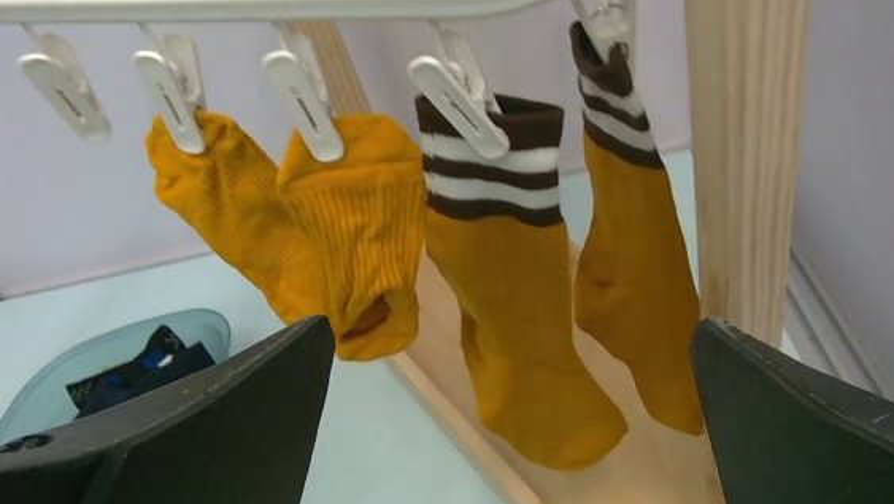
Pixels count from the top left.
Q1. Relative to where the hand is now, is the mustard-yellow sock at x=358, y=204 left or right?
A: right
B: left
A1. B

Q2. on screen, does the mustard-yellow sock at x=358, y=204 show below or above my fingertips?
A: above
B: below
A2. A

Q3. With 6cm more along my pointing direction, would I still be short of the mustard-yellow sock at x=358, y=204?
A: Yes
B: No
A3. A

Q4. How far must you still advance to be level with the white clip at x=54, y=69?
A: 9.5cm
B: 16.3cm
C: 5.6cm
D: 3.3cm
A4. B

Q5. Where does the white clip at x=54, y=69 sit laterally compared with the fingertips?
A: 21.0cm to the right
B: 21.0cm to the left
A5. B

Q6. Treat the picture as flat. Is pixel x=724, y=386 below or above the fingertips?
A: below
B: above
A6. A

